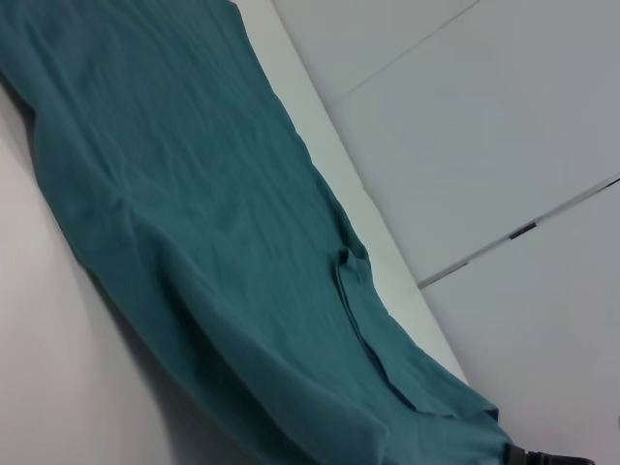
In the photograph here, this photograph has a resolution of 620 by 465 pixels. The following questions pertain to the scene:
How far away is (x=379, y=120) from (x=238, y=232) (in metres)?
0.693

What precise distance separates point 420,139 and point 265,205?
0.581 metres

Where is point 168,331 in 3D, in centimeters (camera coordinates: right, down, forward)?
(-6.4, 4.5, 27.8)

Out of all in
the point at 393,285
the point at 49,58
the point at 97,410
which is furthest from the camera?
the point at 393,285

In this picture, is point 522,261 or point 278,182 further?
point 522,261

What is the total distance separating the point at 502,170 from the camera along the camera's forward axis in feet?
3.089

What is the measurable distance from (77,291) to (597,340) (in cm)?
78.9

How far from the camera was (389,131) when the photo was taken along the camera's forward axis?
104.5 centimetres

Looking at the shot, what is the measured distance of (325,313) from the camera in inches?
19.15

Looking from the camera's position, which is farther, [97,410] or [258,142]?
[258,142]

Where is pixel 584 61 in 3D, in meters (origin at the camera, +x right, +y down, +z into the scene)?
(0.431, -0.269, 0.913)

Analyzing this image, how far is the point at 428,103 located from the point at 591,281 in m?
0.391

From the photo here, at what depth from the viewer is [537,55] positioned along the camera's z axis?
0.948 metres

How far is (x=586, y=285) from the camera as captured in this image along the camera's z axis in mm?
859

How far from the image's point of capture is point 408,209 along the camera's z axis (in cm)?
100.1

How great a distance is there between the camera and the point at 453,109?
0.997 m

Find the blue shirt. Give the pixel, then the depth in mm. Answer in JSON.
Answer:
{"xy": [194, 214], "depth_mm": 375}

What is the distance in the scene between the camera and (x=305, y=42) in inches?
45.68
